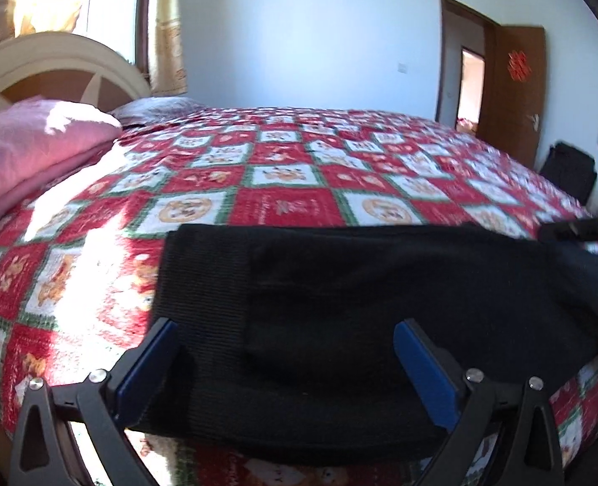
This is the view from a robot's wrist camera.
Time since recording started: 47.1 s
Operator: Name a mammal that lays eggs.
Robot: The platypus is a mammal that lays eggs.
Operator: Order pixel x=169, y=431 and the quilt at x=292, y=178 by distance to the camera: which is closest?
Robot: Pixel x=169, y=431, I think.
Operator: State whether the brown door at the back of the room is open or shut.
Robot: The brown door is open.
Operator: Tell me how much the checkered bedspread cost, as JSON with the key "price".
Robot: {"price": "can't tell from the photo"}
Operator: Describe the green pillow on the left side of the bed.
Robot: The pillow on the left side of the bed is pink, not green.
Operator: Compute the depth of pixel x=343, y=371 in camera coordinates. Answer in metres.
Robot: 0.104 m or so.
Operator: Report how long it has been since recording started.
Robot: 47.1 s
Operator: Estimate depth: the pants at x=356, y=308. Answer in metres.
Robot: It's about 0.133 m away.
